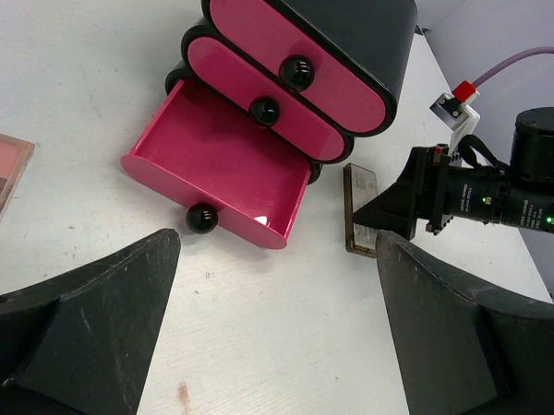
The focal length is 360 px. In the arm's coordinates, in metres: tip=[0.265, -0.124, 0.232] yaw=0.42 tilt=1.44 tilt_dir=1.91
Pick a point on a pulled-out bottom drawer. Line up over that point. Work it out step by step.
Pulled-out bottom drawer: at (222, 157)
Where the gripper would land: (150, 325)
Error right in the image ~ 0.040 m
Error up in the image ~ 0.183 m
Image right, in the arm's axes = (cos(yaw), sin(yaw)) = (cos(0.42), sin(0.42)) = (0.913, 0.408)
Image up, in the arm's axes = (-sin(yaw), cos(yaw)) = (-0.408, 0.913)
Move = error right * image right + error up * image up = 0.040 * (0.913, 0.408) + 0.183 * (-0.408, 0.913) = (-0.038, 0.183) m
Target = tip + move = (0.265, -0.124) + (-0.038, 0.183) = (0.227, 0.059) m
Distance to move = sqrt((-0.038)**2 + 0.183**2) = 0.187 m
Lined up before moving (within 0.02 m)? 0.187 >= 0.02, so no
